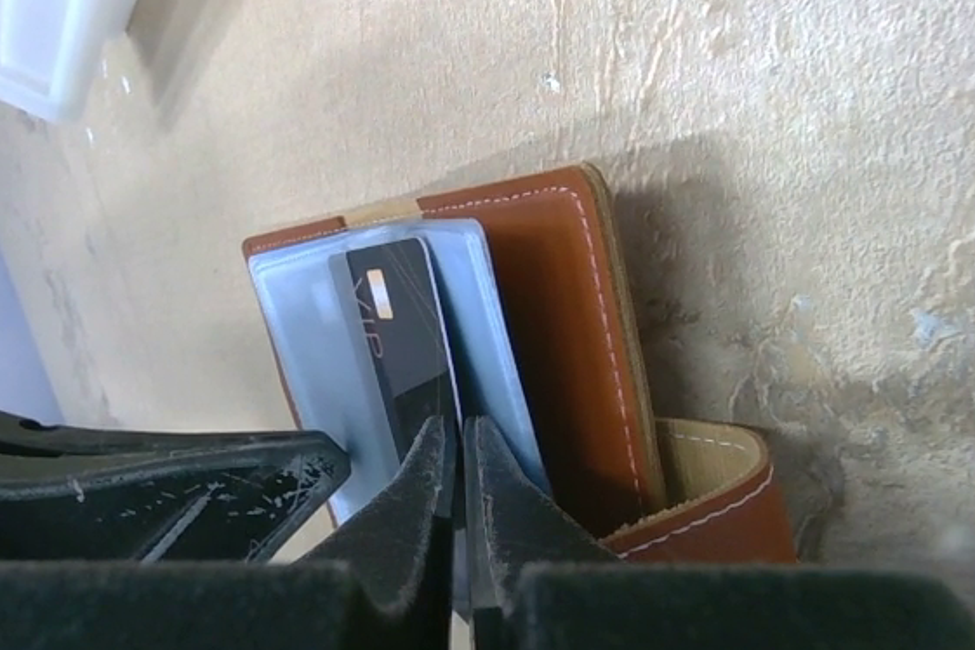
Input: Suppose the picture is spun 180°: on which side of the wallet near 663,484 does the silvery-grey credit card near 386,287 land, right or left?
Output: right
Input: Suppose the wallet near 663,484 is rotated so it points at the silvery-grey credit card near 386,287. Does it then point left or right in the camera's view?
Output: left
